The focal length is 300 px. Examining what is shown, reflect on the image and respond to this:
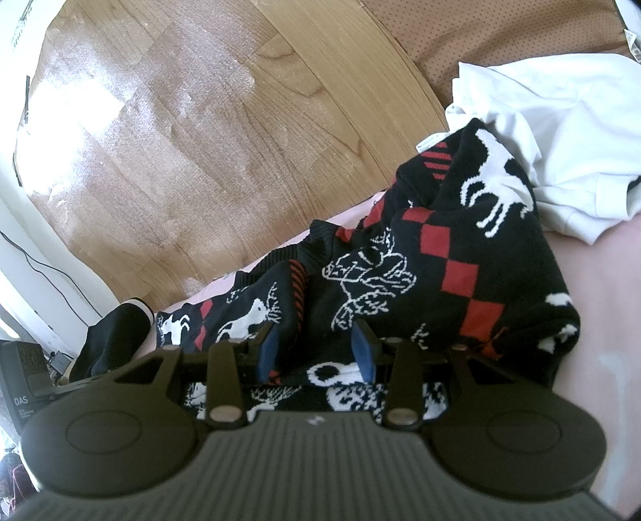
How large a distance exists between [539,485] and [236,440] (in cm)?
5.6

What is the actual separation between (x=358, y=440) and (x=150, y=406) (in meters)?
0.044

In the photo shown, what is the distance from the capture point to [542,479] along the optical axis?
0.105ft

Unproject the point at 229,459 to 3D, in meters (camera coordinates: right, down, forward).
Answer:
(-0.017, 0.032, 0.042)

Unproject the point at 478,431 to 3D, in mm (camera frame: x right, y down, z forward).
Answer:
(30, 32, 47)

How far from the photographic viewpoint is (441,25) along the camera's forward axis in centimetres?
20.0

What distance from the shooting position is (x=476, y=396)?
5.8 centimetres

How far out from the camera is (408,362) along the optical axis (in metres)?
0.079

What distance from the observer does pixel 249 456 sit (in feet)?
0.142

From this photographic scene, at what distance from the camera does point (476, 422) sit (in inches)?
1.96

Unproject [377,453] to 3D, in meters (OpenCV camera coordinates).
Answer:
(0.009, 0.032, 0.045)

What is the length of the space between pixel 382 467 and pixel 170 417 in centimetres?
4.2

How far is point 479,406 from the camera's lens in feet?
0.179

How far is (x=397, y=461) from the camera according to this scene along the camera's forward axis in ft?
0.140

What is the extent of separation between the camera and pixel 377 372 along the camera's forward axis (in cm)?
9.2

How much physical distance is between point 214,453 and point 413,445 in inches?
1.41

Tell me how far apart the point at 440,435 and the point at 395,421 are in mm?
10
